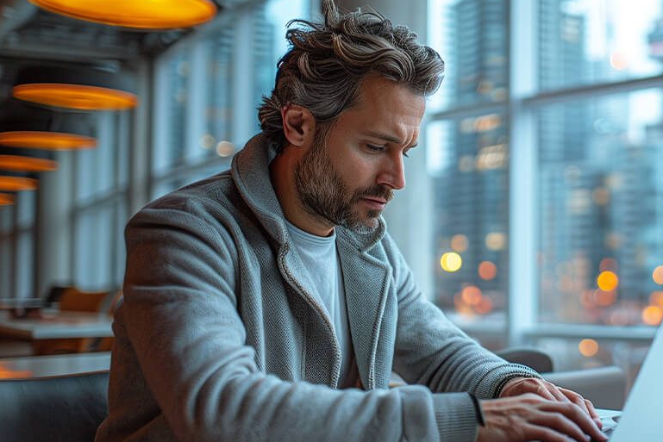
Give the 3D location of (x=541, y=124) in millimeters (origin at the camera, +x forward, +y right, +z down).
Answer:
(5645, 1399, -643)

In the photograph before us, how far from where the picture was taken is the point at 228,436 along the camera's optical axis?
109cm

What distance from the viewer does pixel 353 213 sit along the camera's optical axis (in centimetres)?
164

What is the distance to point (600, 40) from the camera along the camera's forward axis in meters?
5.29

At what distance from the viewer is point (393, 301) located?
1764 millimetres

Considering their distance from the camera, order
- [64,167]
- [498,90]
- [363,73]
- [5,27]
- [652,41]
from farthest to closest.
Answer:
[64,167]
[5,27]
[498,90]
[652,41]
[363,73]

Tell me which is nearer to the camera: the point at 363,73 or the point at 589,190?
the point at 363,73

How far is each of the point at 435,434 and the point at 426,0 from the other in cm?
433

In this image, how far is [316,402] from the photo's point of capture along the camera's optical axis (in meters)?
1.12

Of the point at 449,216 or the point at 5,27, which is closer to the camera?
the point at 449,216

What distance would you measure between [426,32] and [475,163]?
50.1 inches

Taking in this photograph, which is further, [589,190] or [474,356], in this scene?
[589,190]

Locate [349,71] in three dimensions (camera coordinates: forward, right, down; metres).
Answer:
(1.60, 0.03, -0.28)

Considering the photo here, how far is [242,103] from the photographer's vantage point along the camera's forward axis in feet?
29.1

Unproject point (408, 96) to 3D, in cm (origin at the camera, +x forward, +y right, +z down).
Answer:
(160, 14, -23)

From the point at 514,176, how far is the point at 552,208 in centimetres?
34

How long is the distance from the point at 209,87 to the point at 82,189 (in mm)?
5345

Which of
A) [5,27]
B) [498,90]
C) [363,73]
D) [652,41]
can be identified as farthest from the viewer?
[5,27]

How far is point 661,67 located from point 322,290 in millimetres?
3833

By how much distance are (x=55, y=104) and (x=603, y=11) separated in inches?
160

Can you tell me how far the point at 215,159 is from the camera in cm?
902

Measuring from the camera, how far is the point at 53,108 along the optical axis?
8.68 meters

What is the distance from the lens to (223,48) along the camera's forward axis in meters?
9.40
